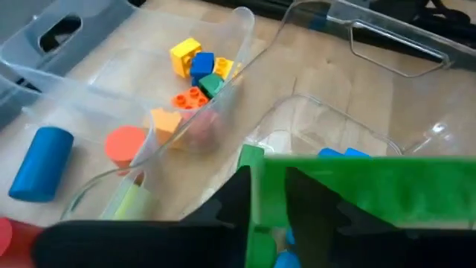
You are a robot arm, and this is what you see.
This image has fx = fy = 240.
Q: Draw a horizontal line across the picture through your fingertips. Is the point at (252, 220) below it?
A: Yes
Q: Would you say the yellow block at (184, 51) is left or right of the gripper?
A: Left
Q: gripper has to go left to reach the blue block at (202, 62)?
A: Yes
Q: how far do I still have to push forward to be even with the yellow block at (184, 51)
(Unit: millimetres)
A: ~190 mm
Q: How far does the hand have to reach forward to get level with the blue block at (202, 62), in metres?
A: ~0.176 m
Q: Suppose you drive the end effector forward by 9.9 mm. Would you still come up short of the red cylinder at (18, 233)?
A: Yes
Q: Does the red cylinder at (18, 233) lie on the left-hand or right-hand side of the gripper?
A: Left
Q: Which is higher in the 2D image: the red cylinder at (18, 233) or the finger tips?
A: The finger tips
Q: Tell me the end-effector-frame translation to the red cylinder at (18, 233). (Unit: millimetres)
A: Left 147 mm; down 51 mm; forward 21 mm
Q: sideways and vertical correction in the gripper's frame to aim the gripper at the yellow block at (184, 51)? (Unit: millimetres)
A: Left 74 mm; up 53 mm
